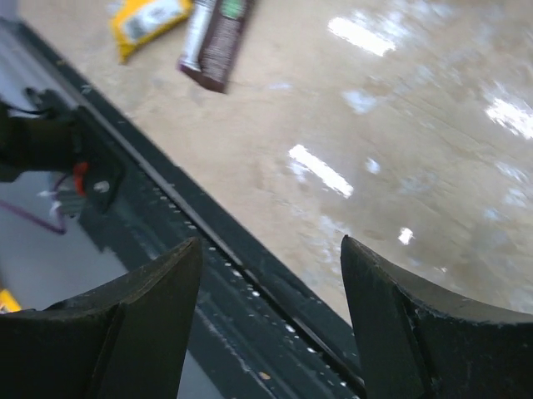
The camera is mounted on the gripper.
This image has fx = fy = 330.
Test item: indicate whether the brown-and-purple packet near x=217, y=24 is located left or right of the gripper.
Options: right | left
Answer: left
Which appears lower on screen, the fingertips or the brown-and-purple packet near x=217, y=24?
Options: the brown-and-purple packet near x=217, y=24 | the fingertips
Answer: the fingertips
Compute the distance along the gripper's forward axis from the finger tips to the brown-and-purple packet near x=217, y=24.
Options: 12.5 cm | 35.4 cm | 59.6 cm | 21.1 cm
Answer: 21.1 cm
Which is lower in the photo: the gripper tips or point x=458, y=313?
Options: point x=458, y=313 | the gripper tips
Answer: point x=458, y=313
